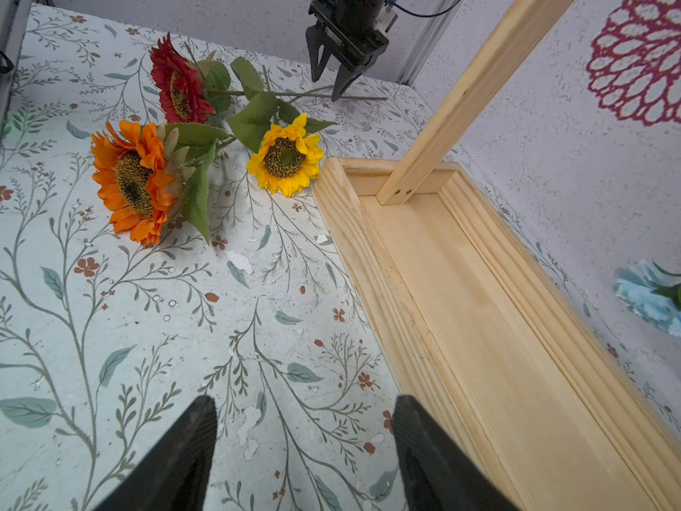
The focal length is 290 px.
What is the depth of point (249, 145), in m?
0.330
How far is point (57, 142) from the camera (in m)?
0.276
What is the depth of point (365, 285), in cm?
28.6
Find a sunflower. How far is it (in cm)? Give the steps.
Location: (283, 165)
Edges: (256, 176), (319, 137)
Size in pixels = √((319 − 256)² + (176 − 137)²) = 74 px
Real size ≈ 8.0 cm
Depth = focal length × real size / size in pixels = 290 × 8.0 / 74 = 31.4 cm
